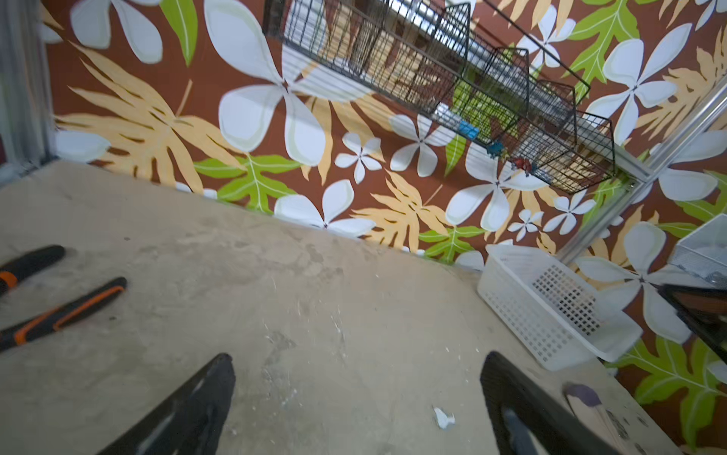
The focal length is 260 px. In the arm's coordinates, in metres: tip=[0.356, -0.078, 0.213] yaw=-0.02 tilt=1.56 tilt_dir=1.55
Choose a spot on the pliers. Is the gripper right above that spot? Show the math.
Pliers: pixel (70, 307)
Spot straight below the gripper: below the image
Gap right in the image ≈ -0.206 m
Gap up in the image ≈ 0.109 m
Image right, in the arm's axes = (cos(yaw), sin(yaw)) = (cos(-0.02), sin(-0.02)) = (1.000, -0.020)
Image up, in the arm's axes = (-sin(yaw), cos(yaw)) = (0.020, 1.000)
Move = gap right × image right + gap up × image up = -0.206 × (1.000, -0.020) + 0.109 × (0.020, 1.000) = (-0.204, 0.113) m
Target = tip + move = (0.356, -0.078) + (-0.204, 0.113) = (0.152, 0.035) m
Distance to move = √((-0.204)² + 0.113²) = 0.233 m
Lined up (within 0.02 m)? 0.233 ≥ 0.02, so no
